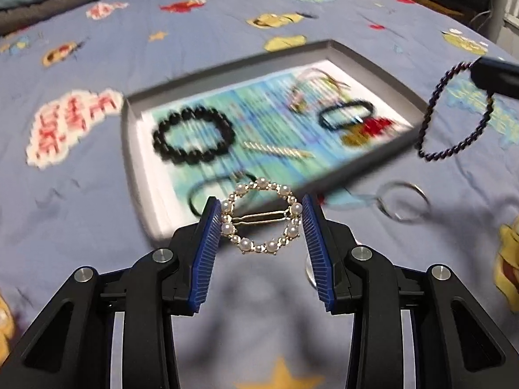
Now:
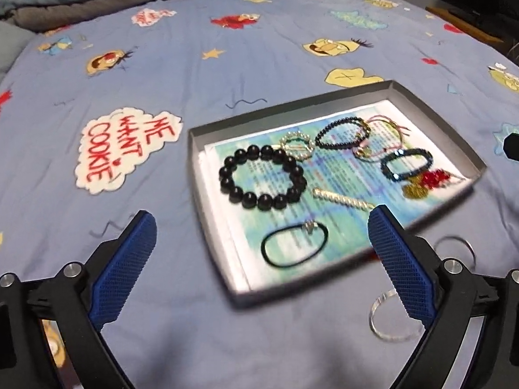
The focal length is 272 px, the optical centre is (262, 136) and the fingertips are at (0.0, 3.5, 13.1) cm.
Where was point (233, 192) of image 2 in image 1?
[164, 151]
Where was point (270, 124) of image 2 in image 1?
[204, 87]
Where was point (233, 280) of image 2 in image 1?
[158, 230]
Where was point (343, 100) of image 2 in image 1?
[279, 60]
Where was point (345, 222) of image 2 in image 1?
[275, 170]
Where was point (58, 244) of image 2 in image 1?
[10, 218]
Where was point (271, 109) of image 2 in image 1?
[204, 73]
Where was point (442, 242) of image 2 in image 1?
[388, 190]
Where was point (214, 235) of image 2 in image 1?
[142, 190]
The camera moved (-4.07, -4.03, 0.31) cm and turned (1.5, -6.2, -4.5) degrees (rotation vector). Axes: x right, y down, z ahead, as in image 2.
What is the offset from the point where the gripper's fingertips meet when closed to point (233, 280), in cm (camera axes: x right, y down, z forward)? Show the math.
In image 1: (158, 230)
Lens distortion: too large to triangulate
Depth by eye ≈ 19.1 cm
Right of the camera ≈ -2.3 cm
Down from the camera ≈ 11.3 cm
From the fingertips = (right, down, depth) − fingertips = (-2.3, 11.3, 19.1) − (0.0, 3.5, 13.1) = (-2.3, 7.8, 6.0) cm
Between the fingers? no
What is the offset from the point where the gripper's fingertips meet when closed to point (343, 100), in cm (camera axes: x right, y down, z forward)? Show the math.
In image 1: (279, 60)
Lens distortion: small
With the camera's turn undone = (279, 60) rotated by (-1.5, 6.2, 4.5) degrees = (314, 69)
Disparity in y = 69 − 100 = -31 px
Pixels from centre = 69 − 136 = -67 px
Depth = (focal length × move down − pixels from centre × move ahead) ÷ disparity = (272 × (-4.03) − (-67) × 0.31) ÷ (-31) = (-1096.16 − (-20.77)) ÷ (-31) = -1075.39 ÷ (-31) = 34.7 cm
Right of the camera ≈ 10.7 cm
Down from the camera ≈ -4.8 cm
From the fingertips = (right, down, depth) − fingertips = (10.7, -4.8, 34.7) − (0.0, 3.5, 13.1) = (10.7, -8.3, 21.6) cm
Between the fingers? no
